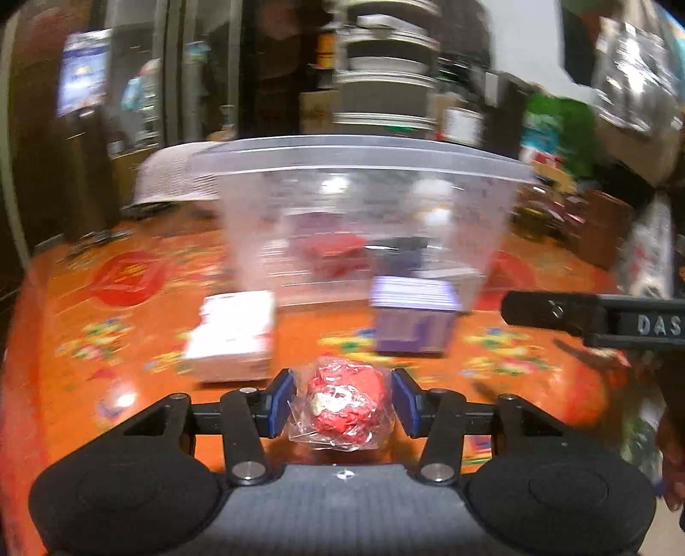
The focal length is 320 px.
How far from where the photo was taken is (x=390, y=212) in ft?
0.74

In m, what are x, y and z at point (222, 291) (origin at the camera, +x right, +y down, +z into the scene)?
(-0.115, -0.010, 0.291)

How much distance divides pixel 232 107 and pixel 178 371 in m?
1.23

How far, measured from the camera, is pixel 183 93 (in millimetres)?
872

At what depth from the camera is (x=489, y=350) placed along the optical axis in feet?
0.74

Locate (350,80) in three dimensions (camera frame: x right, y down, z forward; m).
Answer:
(0.016, -0.481, 0.569)

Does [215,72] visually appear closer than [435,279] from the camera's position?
No

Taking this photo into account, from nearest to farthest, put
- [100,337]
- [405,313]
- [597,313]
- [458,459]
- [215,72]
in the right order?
[458,459], [597,313], [405,313], [100,337], [215,72]

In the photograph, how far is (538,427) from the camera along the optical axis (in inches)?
2.95

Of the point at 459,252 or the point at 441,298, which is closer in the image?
the point at 441,298

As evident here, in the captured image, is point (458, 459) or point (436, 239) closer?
point (458, 459)

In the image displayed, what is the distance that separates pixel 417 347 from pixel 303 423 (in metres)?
0.11

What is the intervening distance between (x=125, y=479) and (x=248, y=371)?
0.14 metres

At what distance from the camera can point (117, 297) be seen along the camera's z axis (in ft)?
0.91

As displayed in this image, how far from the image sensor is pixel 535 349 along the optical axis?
224 millimetres

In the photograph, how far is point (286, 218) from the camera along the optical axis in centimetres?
21.5

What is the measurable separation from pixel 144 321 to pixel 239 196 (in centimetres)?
14.7

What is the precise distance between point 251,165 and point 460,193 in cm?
15.4

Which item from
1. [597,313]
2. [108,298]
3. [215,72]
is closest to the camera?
[597,313]

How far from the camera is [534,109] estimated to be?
2.707ft

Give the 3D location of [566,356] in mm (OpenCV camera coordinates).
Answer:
(187, 46, 216)

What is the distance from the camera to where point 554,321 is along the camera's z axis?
0.401 ft

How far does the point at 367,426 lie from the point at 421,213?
0.549 feet
